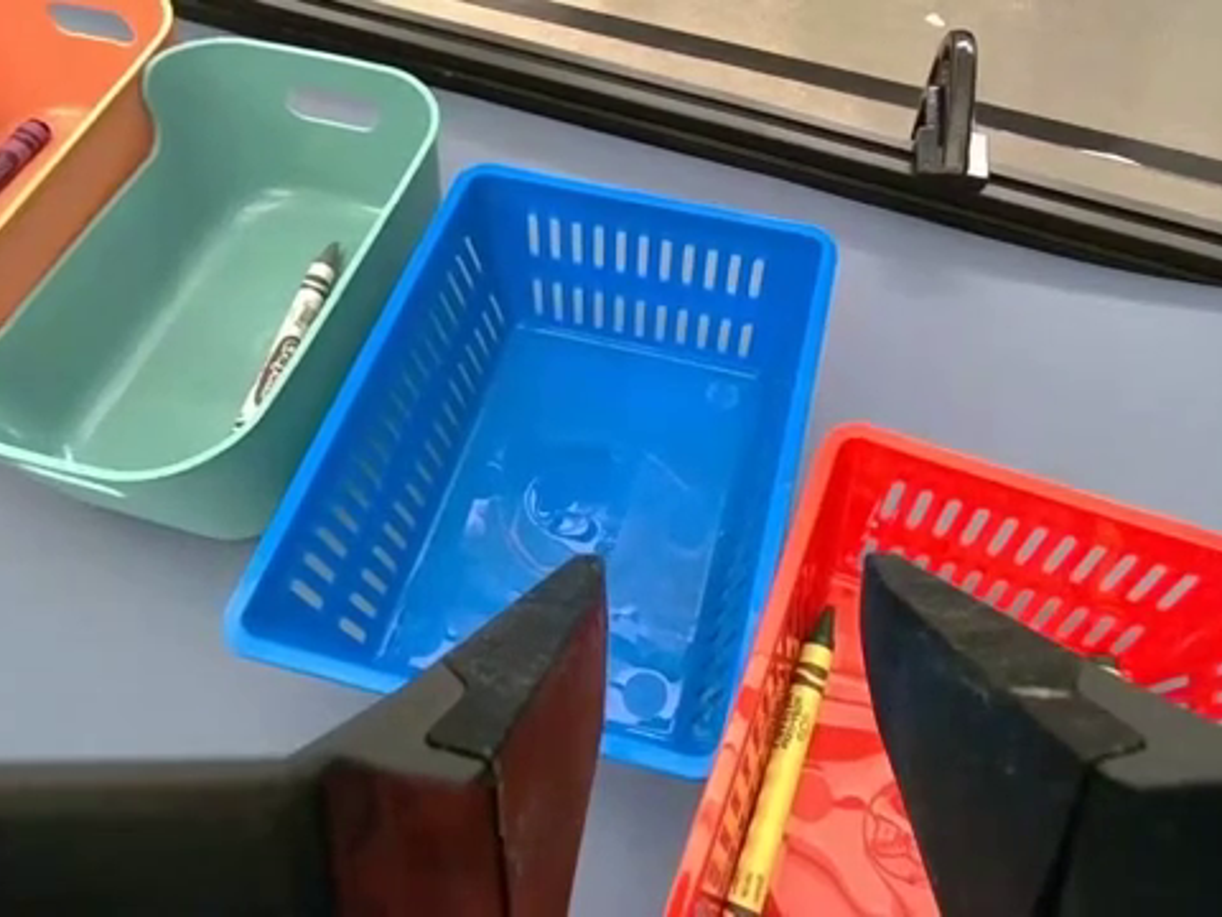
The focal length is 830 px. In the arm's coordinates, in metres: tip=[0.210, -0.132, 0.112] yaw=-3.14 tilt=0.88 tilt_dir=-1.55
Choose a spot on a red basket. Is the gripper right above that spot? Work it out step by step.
Red basket: at (1144, 589)
Spot straight below the gripper: (726, 712)
Error right in the picture ≈ 0.104 m
Error up in the picture ≈ 0.034 m
Picture right, in the arm's axes = (cos(yaw), sin(yaw)) = (cos(-3.14), sin(-3.14)) = (-1.000, -0.002)
Picture up, in the arm's axes = (-sin(yaw), cos(yaw)) = (0.002, -1.000)
Move = error right × picture right + error up × picture up = 0.104 × (-1.000, -0.002) + 0.034 × (0.002, -1.000) = (-0.104, -0.034) m
New position = tip + move = (0.210, -0.132) + (-0.104, -0.034) = (0.106, -0.166) m
Distance to move = √((-0.104)² + (-0.034)²) = 0.109 m
Lined up (within 0.02 m)? 0.109 ≥ 0.02, so no
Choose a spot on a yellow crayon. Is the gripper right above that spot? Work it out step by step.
Yellow crayon: at (765, 829)
Spot straight below the gripper: (726, 712)
Error right in the picture ≈ 0.010 m
Error up in the picture ≈ -0.017 m
Picture right, in the arm's axes = (cos(yaw), sin(yaw)) = (cos(-3.14), sin(-3.14)) = (-1.000, -0.002)
Picture up, in the arm's axes = (-sin(yaw), cos(yaw)) = (0.002, -1.000)
Move = error right × picture right + error up × picture up = 0.010 × (-1.000, -0.002) + (-0.017) × (0.002, -1.000) = (-0.010, 0.017) m
New position = tip + move = (0.210, -0.132) + (-0.010, 0.017) = (0.200, -0.115) m
Distance to move = √((-0.010)² + 0.017²) = 0.01972 m
Lined up (within 0.02 m)? 0.01972 < 0.02, so yes
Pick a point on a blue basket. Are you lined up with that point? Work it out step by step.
Blue basket: at (568, 419)
Spot straight below the gripper: (726, 712)
Error right in the picture ≈ -0.046 m
Error up in the picture ≈ 0.104 m
Picture right, in the arm's axes = (cos(yaw), sin(yaw)) = (cos(-3.14), sin(-3.14)) = (-1.000, -0.002)
Picture up, in the arm's axes = (-sin(yaw), cos(yaw)) = (0.002, -1.000)
Move = error right × picture right + error up × picture up = -0.046 × (-1.000, -0.002) + 0.104 × (0.002, -1.000) = (0.046, -0.104) m
New position = tip + move = (0.210, -0.132) + (0.046, -0.104) = (0.256, -0.236) m
Distance to move = √(0.046² + (-0.104)²) = 0.114 m
Lined up (within 0.02 m)? 0.114 ≥ 0.02, so no
